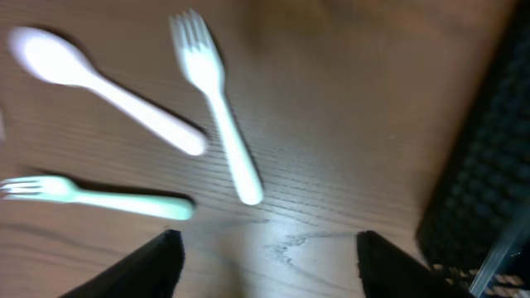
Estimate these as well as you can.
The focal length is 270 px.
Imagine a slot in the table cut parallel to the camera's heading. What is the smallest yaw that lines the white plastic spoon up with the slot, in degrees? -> 63
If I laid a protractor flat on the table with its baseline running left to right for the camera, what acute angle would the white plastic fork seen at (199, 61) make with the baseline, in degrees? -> 69
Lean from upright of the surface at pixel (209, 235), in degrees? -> 90
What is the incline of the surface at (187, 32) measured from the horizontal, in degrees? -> 7
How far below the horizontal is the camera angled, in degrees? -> 70
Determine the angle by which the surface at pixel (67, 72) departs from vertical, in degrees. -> 89
